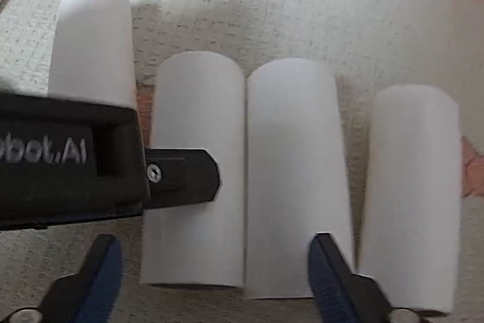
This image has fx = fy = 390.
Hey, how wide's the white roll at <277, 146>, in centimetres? About 3.9 centimetres across.
